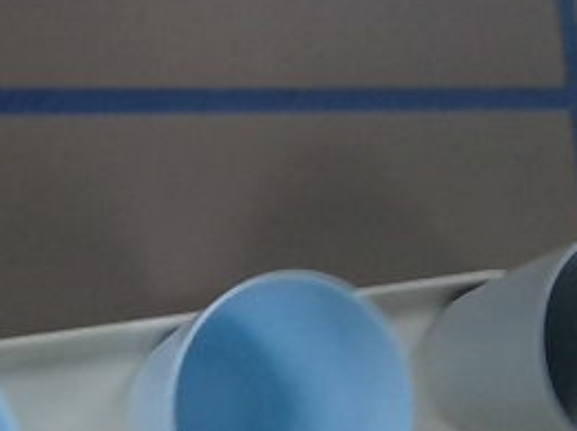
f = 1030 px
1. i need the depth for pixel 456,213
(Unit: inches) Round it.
17 inches
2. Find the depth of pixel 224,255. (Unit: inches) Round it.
15 inches
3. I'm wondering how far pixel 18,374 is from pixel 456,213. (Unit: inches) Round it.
8 inches
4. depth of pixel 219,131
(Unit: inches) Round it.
16 inches
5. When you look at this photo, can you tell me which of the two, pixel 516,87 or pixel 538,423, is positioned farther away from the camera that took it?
pixel 516,87
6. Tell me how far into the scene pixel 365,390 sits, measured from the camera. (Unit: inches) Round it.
13 inches
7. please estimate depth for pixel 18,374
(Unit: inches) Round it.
14 inches
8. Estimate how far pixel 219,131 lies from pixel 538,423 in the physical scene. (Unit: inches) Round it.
6 inches
